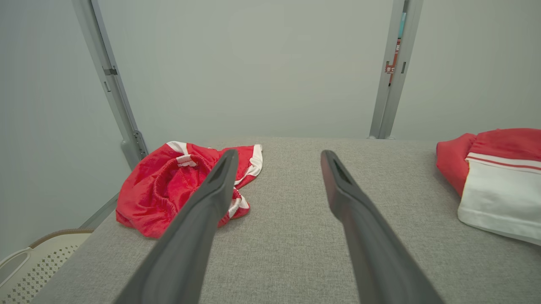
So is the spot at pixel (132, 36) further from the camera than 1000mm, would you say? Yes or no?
No.

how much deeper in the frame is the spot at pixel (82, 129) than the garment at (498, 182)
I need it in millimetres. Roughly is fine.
379mm.

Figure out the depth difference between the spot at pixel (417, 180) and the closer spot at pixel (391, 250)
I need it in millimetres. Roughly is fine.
249mm.

